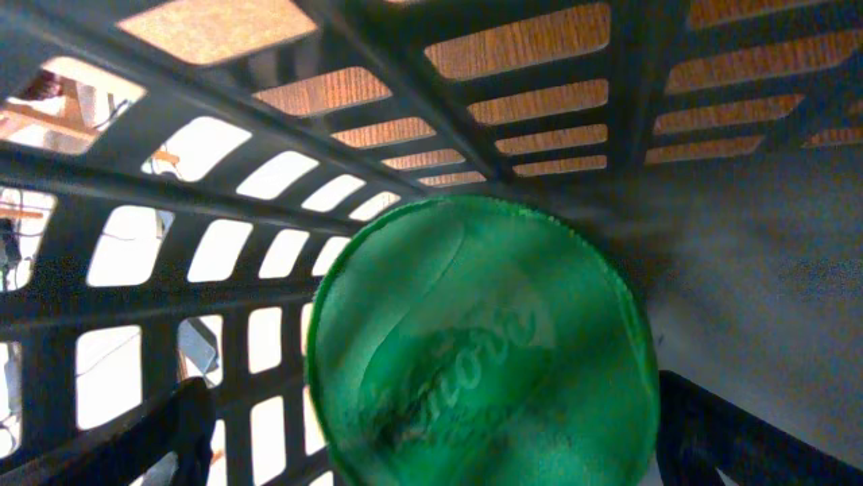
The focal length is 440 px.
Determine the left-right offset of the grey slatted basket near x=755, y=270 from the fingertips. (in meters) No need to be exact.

Right 0.10 m.

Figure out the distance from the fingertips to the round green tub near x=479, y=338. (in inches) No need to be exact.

About 1 in.

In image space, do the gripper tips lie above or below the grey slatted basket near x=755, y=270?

Below.

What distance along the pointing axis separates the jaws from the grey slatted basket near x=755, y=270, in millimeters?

About 44 mm.

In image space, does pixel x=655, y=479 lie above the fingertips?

No.

